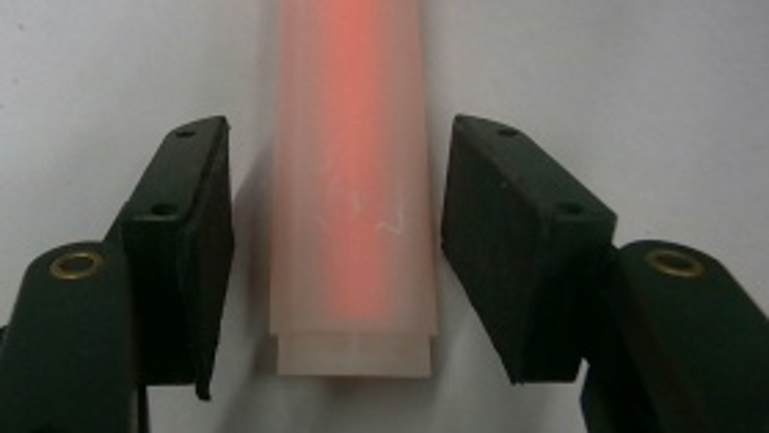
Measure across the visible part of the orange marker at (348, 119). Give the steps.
True size ≈ 2.5 cm
Edge pixels: (277, 119), (425, 119)
Apparent size = 425 − 277 = 148 px
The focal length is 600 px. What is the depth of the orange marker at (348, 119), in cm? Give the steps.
Distance = focal length × true size / apparent size = 600 × 2.5 / 148 = 10.1 cm
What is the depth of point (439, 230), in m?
0.100
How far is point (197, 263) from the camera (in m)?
0.076
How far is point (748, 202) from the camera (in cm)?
11.0
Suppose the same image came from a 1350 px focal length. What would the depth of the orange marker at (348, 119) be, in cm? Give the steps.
Distance = focal length × true size / apparent size = 1350 × 2.5 / 148 = 22.8 cm
